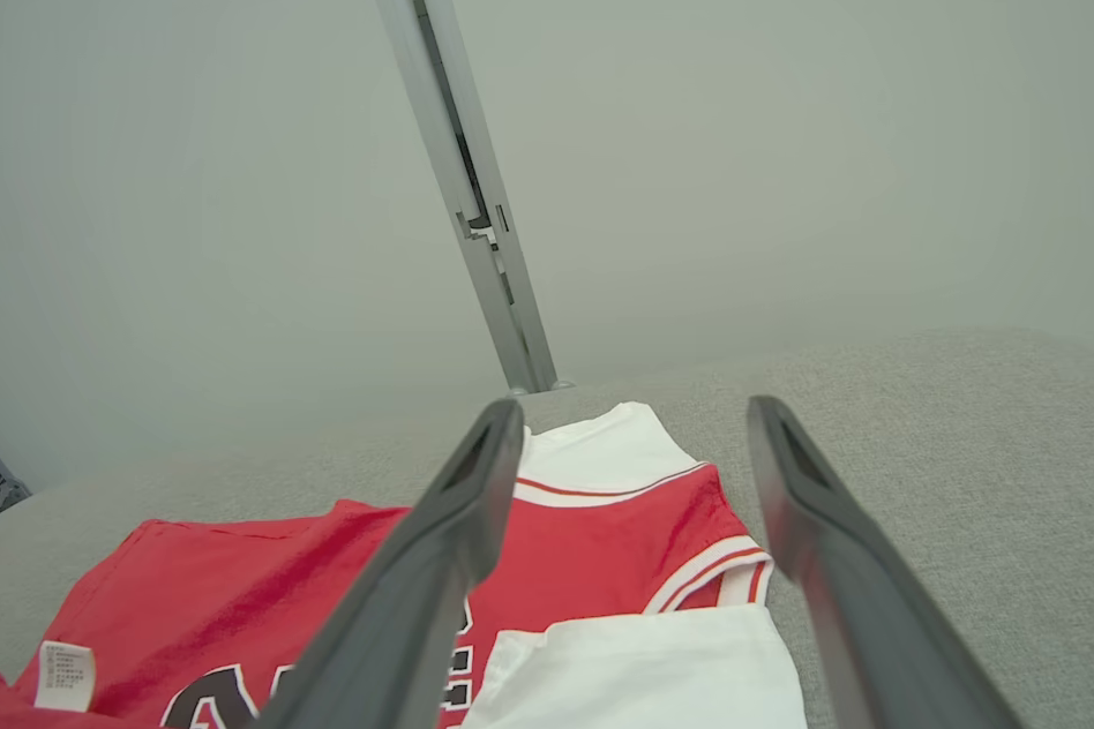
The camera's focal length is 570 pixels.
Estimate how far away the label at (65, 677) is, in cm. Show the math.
Real span ≈ 3.2 cm
Endpoints: (62, 710), (69, 644)
Apparent span = √((69 - 62)² + (710 - 644)²) = 66 px
Depth = focal length × real span / apparent span = 570 × 3.2 / 66 = 27.6 cm
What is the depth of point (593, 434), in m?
0.420
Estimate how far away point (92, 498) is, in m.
0.517
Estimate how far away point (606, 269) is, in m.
0.767
